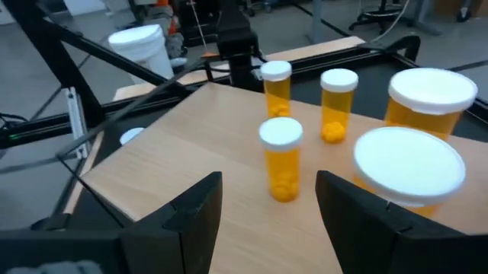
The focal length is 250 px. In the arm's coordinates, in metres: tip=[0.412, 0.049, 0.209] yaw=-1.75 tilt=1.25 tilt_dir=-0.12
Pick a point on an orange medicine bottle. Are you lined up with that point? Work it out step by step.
Orange medicine bottle: at (282, 129)
Going straight down, the gripper lands at: (282, 255)
Error right in the picture ≈ 0.010 m
Error up in the picture ≈ 0.047 m
Picture right, in the arm's axes = (cos(yaw), sin(yaw)) = (cos(-1.75), sin(-1.75)) = (-0.178, -0.984)
Picture up, in the arm's axes = (-sin(yaw), cos(yaw)) = (0.984, -0.178)
Move = error right * picture right + error up * picture up = 0.010 * (-0.178, -0.984) + 0.047 * (0.984, -0.178) = (0.044, -0.018) m
Goal = tip + move = (0.412, 0.049) + (0.044, -0.018) = (0.456, 0.031) m
Distance to move = sqrt(0.044^2 + (-0.018)^2) = 0.048 m
Lined up (within 0.02 m)? 0.048 >= 0.02, so no
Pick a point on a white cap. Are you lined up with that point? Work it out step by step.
White cap: at (410, 167)
Going straight down, the gripper lands at: (282, 255)
Error right in the picture ≈ 0.063 m
Error up in the picture ≈ 0.004 m
Picture right, in the arm's axes = (cos(yaw), sin(yaw)) = (cos(-1.75), sin(-1.75)) = (-0.178, -0.984)
Picture up, in the arm's axes = (-sin(yaw), cos(yaw)) = (0.984, -0.178)
Move = error right * picture right + error up * picture up = 0.063 * (-0.178, -0.984) + 0.004 * (0.984, -0.178) = (-0.007, -0.063) m
Goal = tip + move = (0.412, 0.049) + (-0.007, -0.063) = (0.405, -0.014) m
Distance to move = sqrt((-0.007)^2 + (-0.063)^2) = 0.063 m
Lined up (within 0.02 m)? 0.063 >= 0.02, so no
